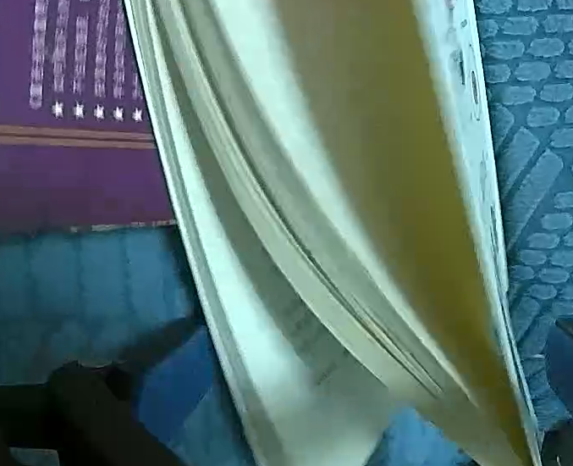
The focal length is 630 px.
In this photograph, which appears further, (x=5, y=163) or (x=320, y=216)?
(x=320, y=216)

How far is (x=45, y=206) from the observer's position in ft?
0.396

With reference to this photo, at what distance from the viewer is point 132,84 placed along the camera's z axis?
5.21 inches

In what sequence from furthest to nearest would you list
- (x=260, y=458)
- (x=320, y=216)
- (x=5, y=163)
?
(x=260, y=458), (x=320, y=216), (x=5, y=163)

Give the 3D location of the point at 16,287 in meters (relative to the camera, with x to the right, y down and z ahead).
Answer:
(-0.055, 0.011, 0.123)

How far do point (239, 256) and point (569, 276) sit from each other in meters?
0.188

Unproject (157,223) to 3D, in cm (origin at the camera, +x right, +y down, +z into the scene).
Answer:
(-2.9, -0.2, 14.3)

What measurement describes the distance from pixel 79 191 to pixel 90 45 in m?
0.029

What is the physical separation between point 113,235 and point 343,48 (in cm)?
6.6

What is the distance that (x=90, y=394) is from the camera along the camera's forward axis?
0.311 feet

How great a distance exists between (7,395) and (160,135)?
0.066 metres

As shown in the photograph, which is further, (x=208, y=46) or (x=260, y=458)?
(x=260, y=458)

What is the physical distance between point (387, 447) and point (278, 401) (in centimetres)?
9.6

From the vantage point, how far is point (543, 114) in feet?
0.802

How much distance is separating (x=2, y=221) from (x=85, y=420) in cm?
4.6

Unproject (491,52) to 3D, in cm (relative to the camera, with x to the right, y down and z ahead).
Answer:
(8.0, -7.1, 24.1)

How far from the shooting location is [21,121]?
114 mm

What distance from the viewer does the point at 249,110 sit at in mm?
133

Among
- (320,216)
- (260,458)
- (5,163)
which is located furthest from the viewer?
(260,458)

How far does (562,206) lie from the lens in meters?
0.264

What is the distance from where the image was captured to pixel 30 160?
11.7cm

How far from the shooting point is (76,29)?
0.393ft

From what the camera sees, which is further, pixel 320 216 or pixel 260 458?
pixel 260 458
